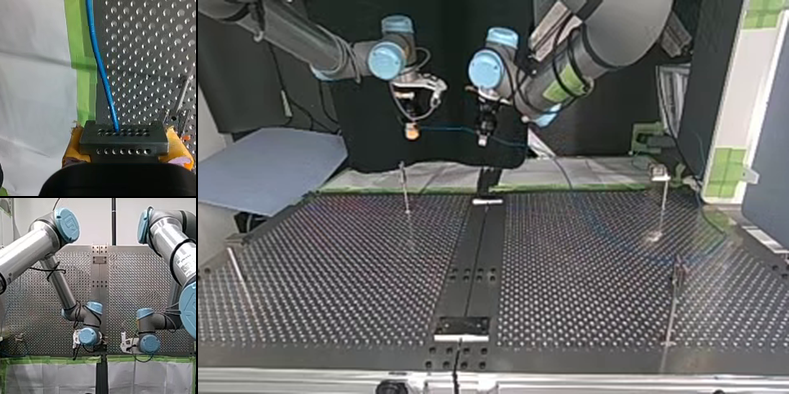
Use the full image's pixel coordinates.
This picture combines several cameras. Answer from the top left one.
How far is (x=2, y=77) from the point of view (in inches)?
21.59

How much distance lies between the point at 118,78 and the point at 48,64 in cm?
14.0

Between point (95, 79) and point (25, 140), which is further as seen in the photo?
point (25, 140)

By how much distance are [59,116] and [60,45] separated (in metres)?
0.154

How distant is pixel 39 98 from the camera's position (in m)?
0.525

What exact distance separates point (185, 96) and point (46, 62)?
26.0cm

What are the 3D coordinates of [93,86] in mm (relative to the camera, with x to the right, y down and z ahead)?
(-8, -21, 449)

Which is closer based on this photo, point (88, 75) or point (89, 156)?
point (89, 156)

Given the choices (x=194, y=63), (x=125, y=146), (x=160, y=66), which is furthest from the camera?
(x=160, y=66)

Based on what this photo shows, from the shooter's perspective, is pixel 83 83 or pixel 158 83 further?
pixel 83 83

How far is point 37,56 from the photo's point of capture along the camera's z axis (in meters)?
0.479

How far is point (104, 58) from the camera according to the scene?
0.416 m

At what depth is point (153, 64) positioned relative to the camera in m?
0.384

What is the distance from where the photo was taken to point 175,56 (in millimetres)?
367

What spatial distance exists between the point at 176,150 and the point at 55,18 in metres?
0.363

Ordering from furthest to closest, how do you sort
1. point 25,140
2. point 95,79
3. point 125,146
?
point 25,140 > point 95,79 > point 125,146

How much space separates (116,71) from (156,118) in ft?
0.351

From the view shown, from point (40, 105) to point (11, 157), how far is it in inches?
8.79

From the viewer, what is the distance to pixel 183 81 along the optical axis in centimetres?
37.1

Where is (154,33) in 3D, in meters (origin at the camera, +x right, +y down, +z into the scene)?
(0.085, -0.096, 0.364)

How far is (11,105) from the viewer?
578 mm

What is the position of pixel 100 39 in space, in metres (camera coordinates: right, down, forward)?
(0.005, -0.095, 0.405)

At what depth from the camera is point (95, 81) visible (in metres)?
0.442
